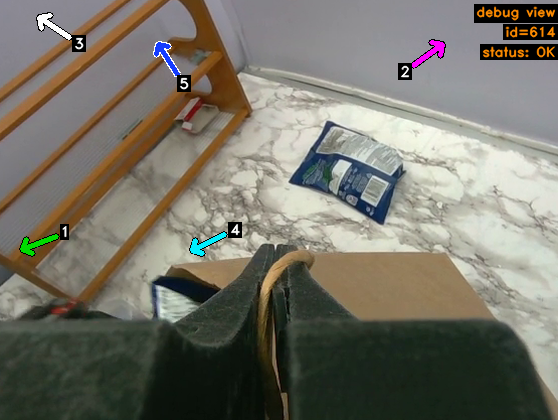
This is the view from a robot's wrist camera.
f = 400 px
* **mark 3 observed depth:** 656 mm.
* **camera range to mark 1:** 536 mm.
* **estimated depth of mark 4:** 662 mm.
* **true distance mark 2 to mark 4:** 512 mm.
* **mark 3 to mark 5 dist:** 217 mm.
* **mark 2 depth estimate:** 589 mm.
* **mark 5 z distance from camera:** 813 mm.
